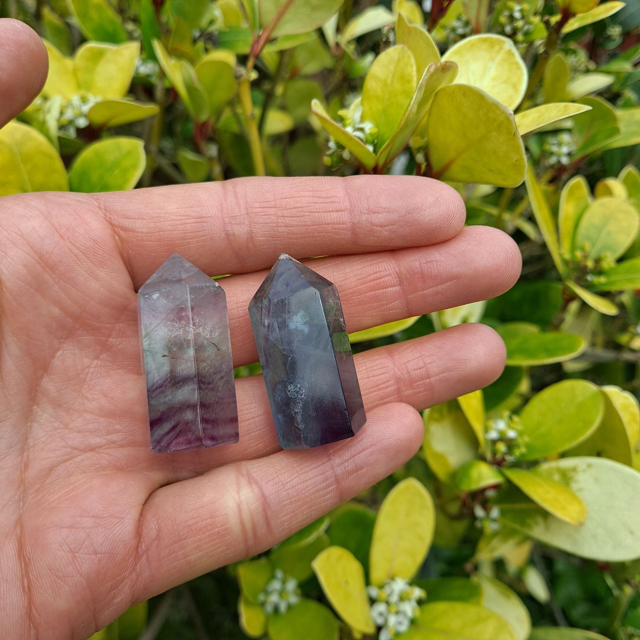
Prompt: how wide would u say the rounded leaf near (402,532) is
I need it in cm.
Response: 2.1

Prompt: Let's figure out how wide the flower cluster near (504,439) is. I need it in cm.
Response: 1.8

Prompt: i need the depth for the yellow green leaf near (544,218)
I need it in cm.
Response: 28.8

